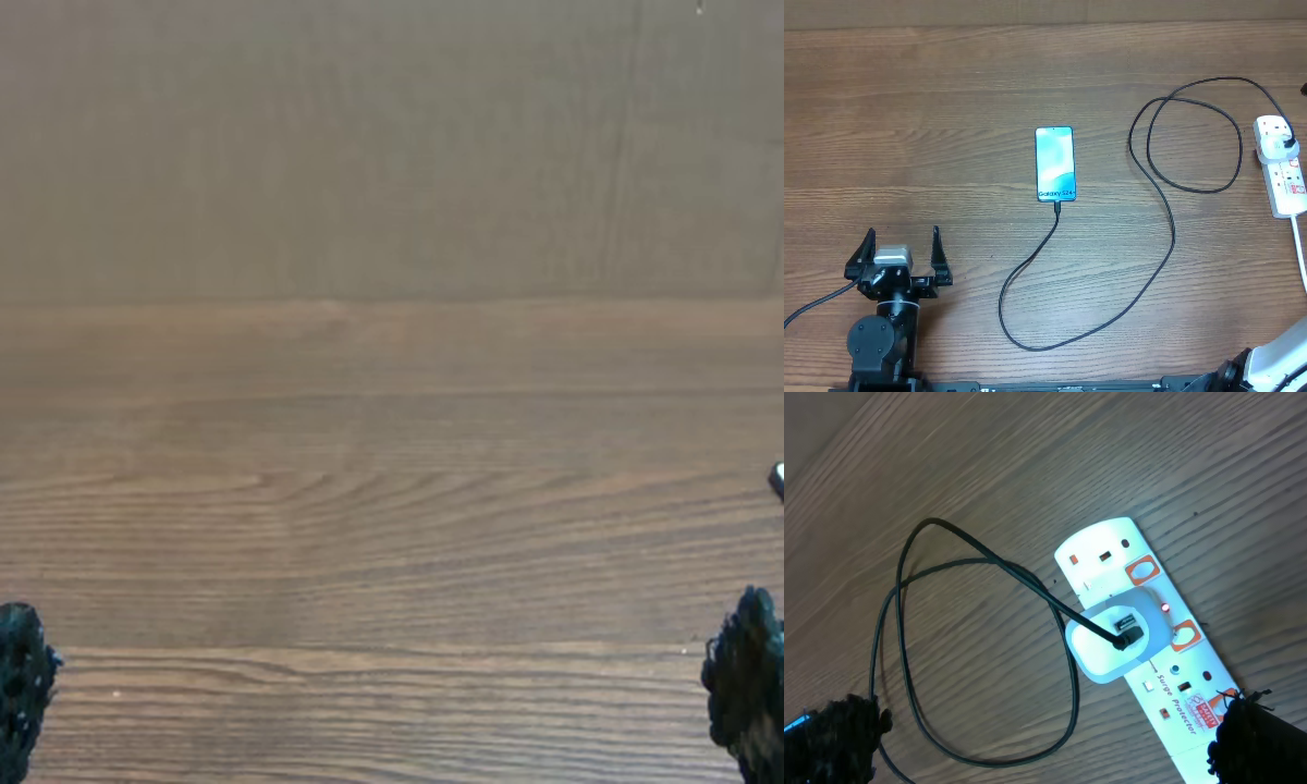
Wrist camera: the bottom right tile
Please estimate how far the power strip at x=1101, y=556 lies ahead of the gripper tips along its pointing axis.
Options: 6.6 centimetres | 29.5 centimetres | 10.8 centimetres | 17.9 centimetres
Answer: 17.9 centimetres
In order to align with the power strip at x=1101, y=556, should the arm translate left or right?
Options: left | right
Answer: right
